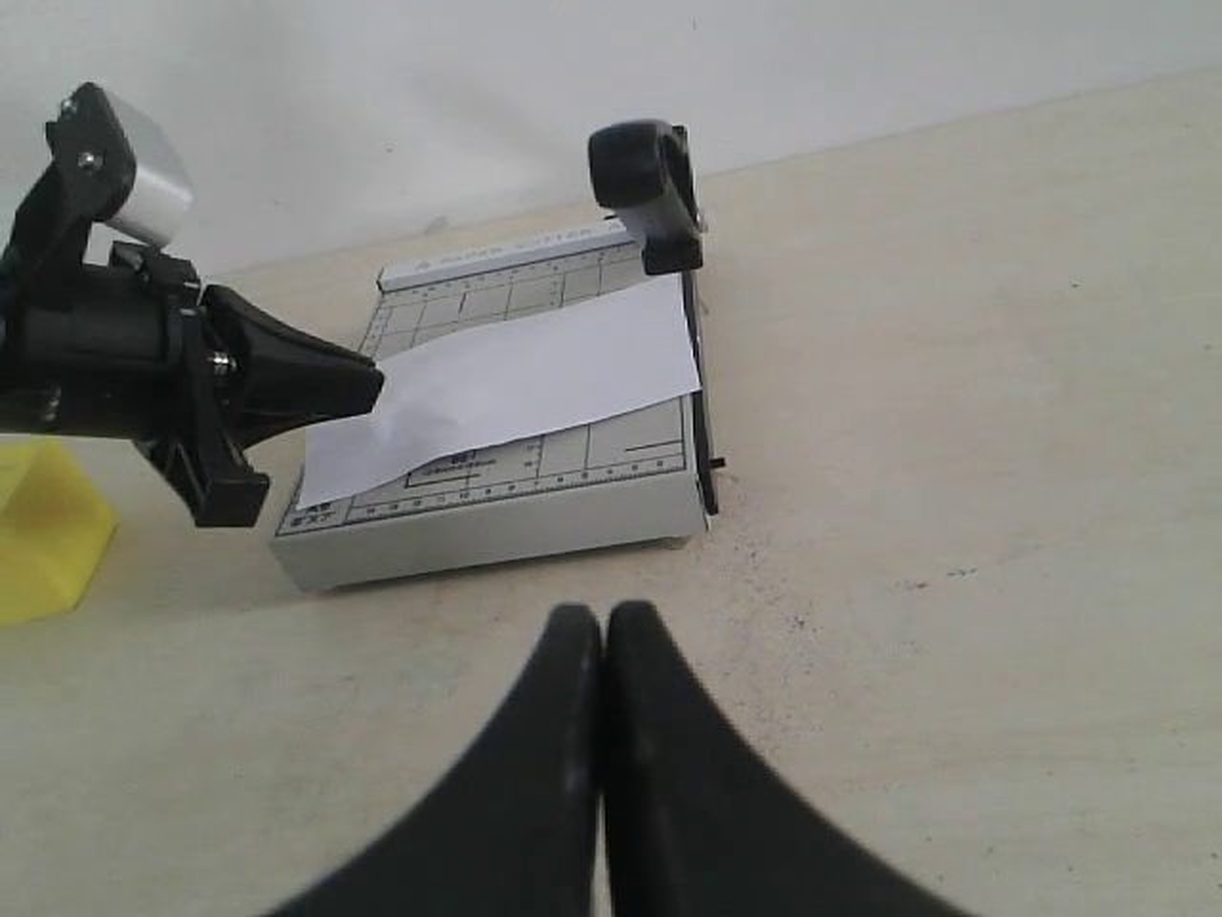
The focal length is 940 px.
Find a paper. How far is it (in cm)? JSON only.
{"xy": [600, 358], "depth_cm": 43.3}
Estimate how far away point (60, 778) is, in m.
0.365
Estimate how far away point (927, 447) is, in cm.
38.8
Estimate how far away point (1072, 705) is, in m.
0.286
